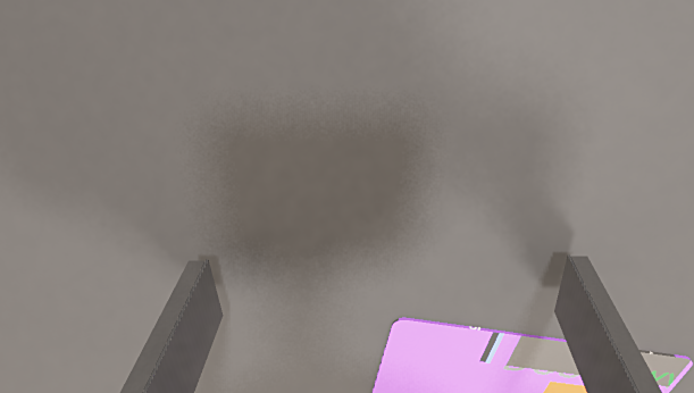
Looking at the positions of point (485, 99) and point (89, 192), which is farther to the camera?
point (89, 192)

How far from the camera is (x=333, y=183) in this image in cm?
10.5

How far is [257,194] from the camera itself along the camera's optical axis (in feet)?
0.355

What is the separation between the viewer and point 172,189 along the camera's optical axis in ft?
0.358

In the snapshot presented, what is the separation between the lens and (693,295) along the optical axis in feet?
0.380

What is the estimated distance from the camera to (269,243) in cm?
11.6

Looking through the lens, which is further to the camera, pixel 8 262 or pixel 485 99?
pixel 8 262

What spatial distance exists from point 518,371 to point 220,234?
0.091 m

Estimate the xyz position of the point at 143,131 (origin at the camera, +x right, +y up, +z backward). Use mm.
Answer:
(-41, 14, -101)

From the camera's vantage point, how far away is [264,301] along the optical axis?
0.421ft

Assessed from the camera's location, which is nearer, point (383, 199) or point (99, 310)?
point (383, 199)

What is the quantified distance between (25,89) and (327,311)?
3.27 inches

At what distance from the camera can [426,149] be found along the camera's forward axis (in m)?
0.098

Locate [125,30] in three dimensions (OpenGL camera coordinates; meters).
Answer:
(-0.040, 0.030, -0.089)

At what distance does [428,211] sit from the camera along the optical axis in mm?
107

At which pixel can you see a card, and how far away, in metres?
(488, 385), 0.142 metres
